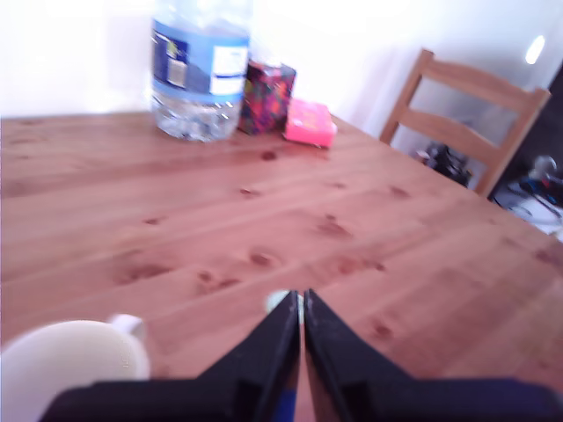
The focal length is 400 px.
[request] Need the farther of the point at (467,41) and the point at (259,201) from the camera.
[reply] point at (467,41)
[request] How far does the point at (274,105) lie from the point of view of this shot? Answer in mm.
[reply] 755
[request] Say the depth of the point at (193,168). Answer in mm.
[reply] 598
[request] i need the depth for the point at (163,331)
Answer in mm.
[reply] 347
[request] What's the range from the camera to the point at (411,141)? Answer in mm.
[reply] 1160
[request] From the camera, how far is the point at (402,27)? Answer in mm.
[reply] 984
[request] Kindly provide the distance between the point at (402,27) and the point at (274,105). Answer in mm.
[reply] 460
